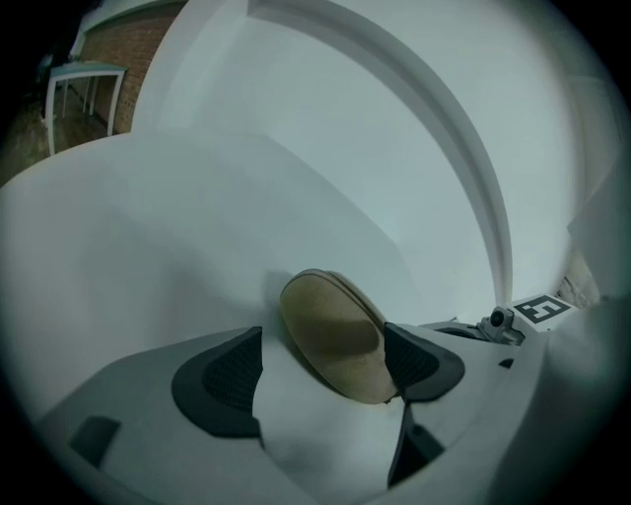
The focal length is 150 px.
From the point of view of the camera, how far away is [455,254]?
954 millimetres

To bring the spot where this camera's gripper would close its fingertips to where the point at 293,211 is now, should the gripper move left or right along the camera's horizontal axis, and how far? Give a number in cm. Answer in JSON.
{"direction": "left", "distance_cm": 6.8}

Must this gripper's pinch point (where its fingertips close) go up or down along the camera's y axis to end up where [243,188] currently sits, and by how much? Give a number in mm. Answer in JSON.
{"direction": "up", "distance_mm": 172}

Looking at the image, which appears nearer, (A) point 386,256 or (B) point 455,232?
(A) point 386,256

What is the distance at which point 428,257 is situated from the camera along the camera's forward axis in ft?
3.291

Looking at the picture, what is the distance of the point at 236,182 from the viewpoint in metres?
0.249

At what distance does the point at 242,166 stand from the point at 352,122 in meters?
0.629

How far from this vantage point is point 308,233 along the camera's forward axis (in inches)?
11.87

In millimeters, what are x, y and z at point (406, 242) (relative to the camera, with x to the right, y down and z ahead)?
(596, -63, 950)

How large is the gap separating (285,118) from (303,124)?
10.0 cm

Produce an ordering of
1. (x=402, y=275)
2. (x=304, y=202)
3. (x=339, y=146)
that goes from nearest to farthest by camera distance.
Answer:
(x=304, y=202) < (x=402, y=275) < (x=339, y=146)

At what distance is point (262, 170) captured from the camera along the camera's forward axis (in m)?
0.355

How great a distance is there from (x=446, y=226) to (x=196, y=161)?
1263mm

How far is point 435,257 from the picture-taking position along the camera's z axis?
39.16 inches

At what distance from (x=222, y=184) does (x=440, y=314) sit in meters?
2.180

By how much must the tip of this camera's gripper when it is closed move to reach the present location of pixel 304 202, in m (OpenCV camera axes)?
(-0.051, -0.182, 0.273)

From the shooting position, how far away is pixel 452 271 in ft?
3.454

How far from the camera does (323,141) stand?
2.186 ft

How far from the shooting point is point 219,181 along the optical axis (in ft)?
0.723

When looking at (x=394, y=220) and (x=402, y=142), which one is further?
(x=394, y=220)

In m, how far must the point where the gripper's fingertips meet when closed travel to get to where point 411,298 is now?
0.520

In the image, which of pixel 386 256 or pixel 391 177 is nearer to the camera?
pixel 386 256

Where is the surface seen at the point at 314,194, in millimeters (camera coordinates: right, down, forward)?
(-22, -189, 480)

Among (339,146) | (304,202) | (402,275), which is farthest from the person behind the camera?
(339,146)

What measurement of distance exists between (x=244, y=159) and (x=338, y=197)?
0.452 metres

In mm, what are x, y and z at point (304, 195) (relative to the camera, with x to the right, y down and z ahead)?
(-47, -161, 416)

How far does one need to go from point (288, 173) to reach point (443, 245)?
1.135 metres
